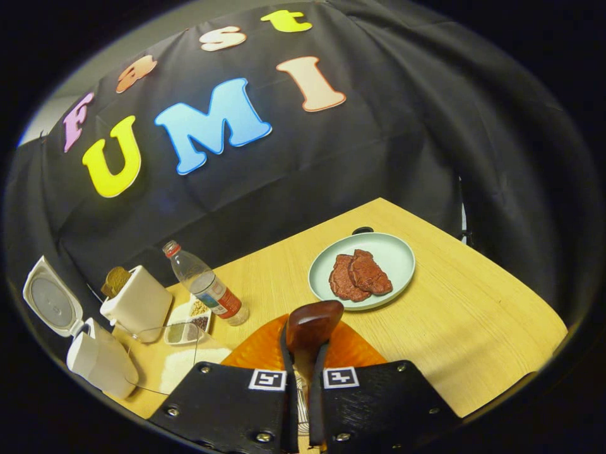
**Question:** Tell me if the surface at (407, 97) is nearer to the camera than 130 centimetres. True or false?
**Answer:** true

**Question:** Give me the direct distance from the surface at (264, 265) to the surface at (408, 163). [cm] Don't use digits.
**Answer:** sixty-two centimetres

**Question:** Which of these is closer to the viewer: the surface at (264, 265) or the surface at (206, 293)?
**Answer:** the surface at (206, 293)

**Question:** Which one's nearer, the surface at (328, 280) or the surface at (209, 121)?
**Answer:** the surface at (328, 280)

**Question:** Where along the depth axis is the surface at (408, 163), counting from the camera in cm? Don't use digits.
**Answer:** sixty-three centimetres

**Question:** Where along the depth axis is the surface at (396, 295), counting from the camera in cm? Don't use digits.
**Answer:** twenty-seven centimetres

**Question:** Give an estimate of the distance between the surface at (396, 295) and the surface at (206, 293). [cm] Don't use digits.
**Answer:** thirty-two centimetres

